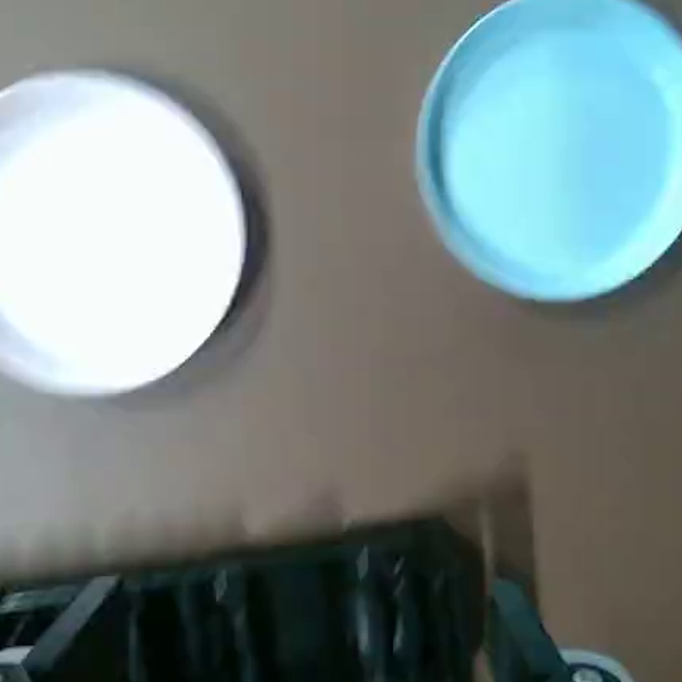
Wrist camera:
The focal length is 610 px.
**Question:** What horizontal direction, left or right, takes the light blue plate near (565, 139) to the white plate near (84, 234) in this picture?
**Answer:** left

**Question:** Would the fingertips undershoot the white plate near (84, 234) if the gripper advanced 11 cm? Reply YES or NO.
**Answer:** YES

